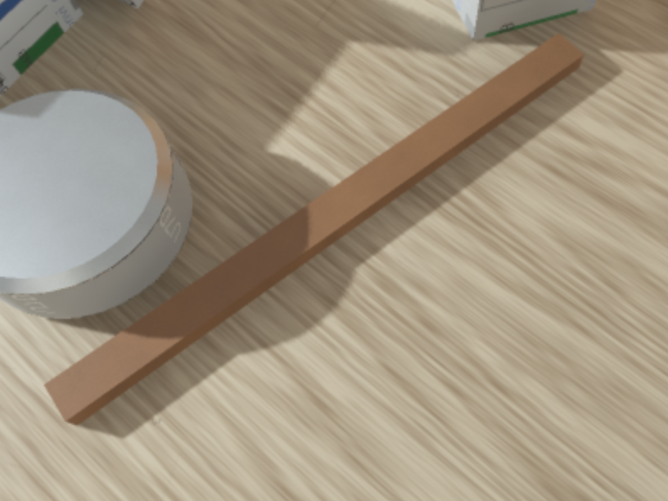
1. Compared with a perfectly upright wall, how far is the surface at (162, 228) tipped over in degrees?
~1 deg
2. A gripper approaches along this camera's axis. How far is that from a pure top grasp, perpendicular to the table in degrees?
~24 deg
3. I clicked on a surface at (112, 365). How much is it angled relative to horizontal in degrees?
~0 deg
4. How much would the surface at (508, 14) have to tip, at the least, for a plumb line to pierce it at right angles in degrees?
~90 deg
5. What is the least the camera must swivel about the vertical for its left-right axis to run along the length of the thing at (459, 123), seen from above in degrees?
~37 deg
